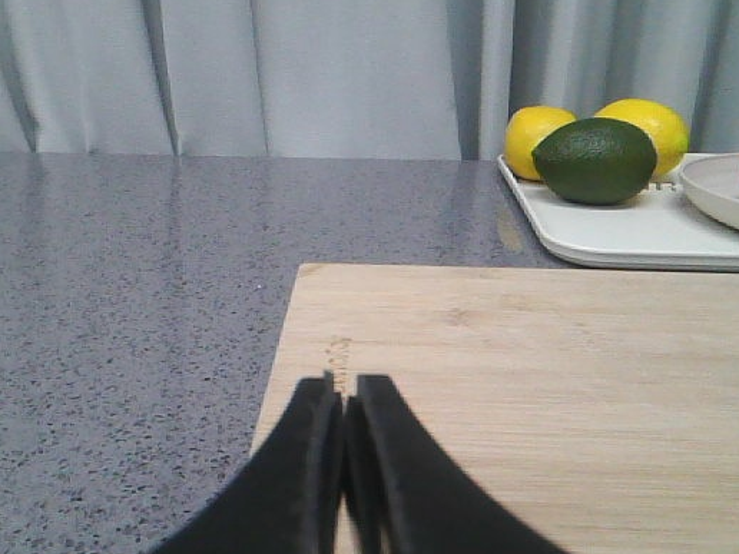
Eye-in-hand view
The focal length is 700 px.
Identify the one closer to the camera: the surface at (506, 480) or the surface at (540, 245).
The surface at (506, 480)
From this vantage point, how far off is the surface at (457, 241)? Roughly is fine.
47 cm
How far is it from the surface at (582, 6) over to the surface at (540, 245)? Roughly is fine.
31 cm
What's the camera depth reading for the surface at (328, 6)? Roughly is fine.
63 cm
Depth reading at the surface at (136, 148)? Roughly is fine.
67 cm
